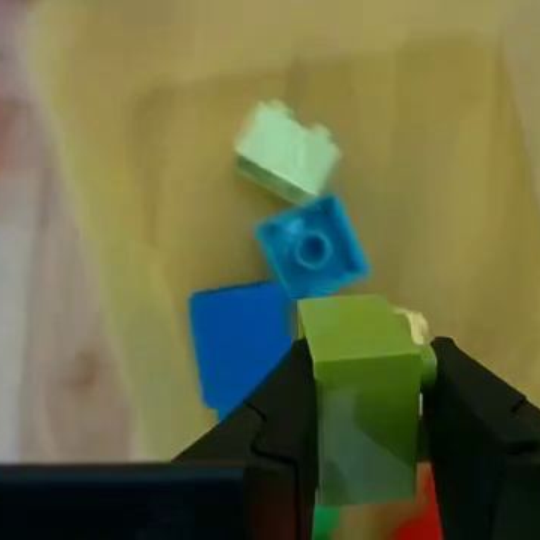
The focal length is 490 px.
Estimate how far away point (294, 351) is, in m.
0.098
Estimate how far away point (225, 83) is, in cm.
19.0
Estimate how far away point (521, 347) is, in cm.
21.8
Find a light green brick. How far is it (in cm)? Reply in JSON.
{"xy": [360, 383], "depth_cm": 8.5}
